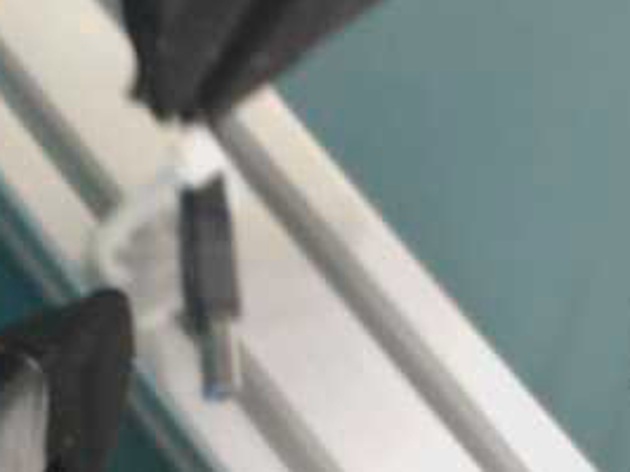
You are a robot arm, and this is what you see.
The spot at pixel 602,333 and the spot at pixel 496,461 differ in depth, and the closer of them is the spot at pixel 496,461.
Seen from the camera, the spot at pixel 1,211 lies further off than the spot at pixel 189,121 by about 0.05 meters.
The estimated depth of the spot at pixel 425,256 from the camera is 0.32 meters.
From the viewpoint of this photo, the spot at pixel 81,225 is 0.28 meters away.
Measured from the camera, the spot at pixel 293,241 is 0.28 meters away.
